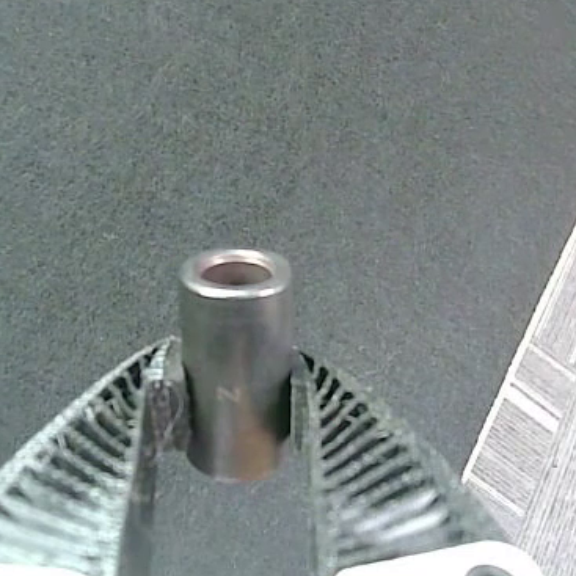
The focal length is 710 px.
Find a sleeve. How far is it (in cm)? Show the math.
Pixel: (234, 298)
Endpoints: (184, 366), (292, 361)
Size in the image = √((292 − 184)² + (366 − 361)²) = 108 px
True size ≈ 1.8 cm
Depth = focal length × true size / size in the image = 710 × 1.8 / 108 = 11.8 cm
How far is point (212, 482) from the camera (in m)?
0.21
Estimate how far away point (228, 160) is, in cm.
24.5
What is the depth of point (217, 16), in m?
0.27
